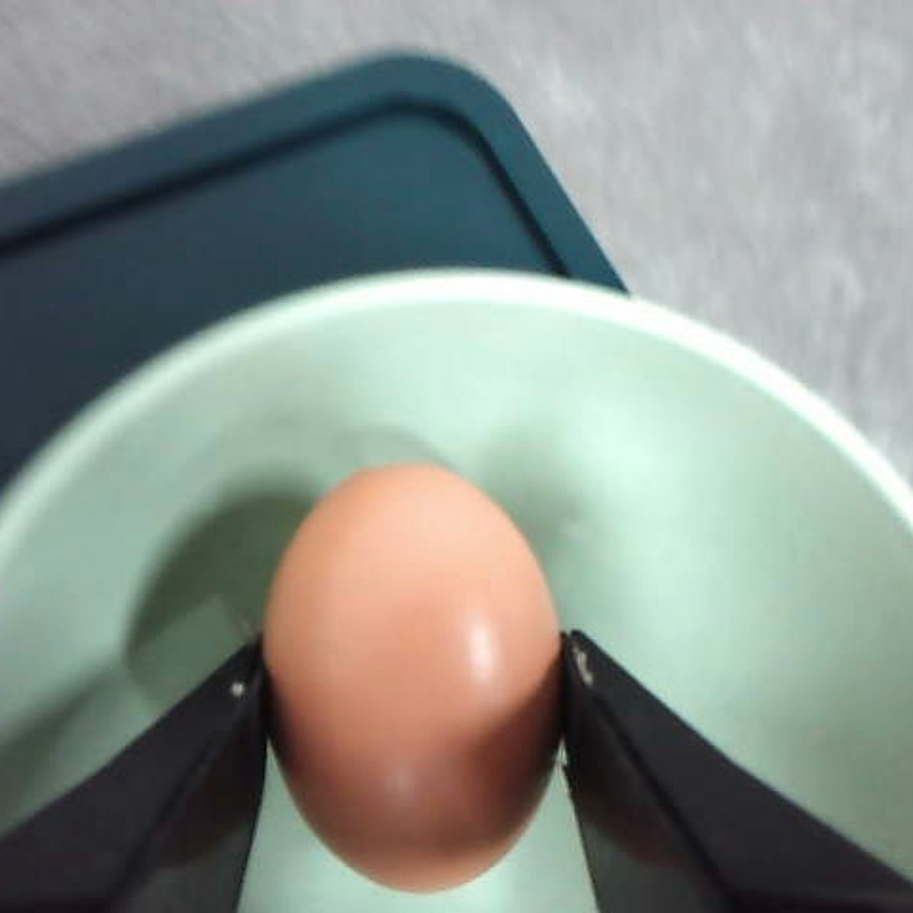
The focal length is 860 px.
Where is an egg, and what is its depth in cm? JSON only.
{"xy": [413, 632], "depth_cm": 11.0}
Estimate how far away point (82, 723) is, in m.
0.121
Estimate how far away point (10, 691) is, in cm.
10.6
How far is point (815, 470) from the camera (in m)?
0.124
